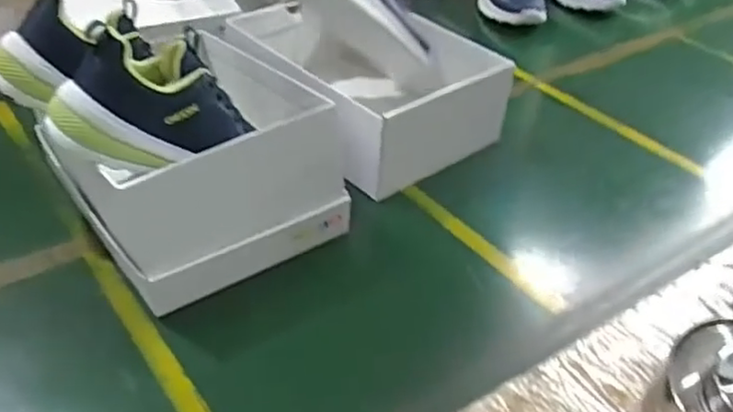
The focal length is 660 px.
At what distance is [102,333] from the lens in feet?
1.985

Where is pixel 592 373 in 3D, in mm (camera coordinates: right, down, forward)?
(194, 145, 571)

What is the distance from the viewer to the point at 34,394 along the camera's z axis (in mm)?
549

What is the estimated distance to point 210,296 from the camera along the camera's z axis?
647 mm

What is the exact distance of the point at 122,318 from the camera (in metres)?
0.616

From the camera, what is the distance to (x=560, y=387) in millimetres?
557

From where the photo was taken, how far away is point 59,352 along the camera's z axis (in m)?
0.585

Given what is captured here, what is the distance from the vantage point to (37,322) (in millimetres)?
610

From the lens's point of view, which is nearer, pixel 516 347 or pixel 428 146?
pixel 516 347

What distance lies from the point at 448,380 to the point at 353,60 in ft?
2.168

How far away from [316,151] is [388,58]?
0.419m

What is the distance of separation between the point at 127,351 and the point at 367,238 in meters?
0.275

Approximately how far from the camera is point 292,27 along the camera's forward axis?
3.145 feet

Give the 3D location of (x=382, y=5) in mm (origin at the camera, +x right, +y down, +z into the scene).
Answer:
(16, -218, 746)

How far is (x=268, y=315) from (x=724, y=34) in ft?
4.144

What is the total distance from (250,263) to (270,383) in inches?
5.55

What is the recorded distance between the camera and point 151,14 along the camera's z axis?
1.116m

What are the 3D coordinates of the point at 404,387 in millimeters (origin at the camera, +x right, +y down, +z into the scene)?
(33, 165, 594)

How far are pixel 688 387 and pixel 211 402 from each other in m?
0.363
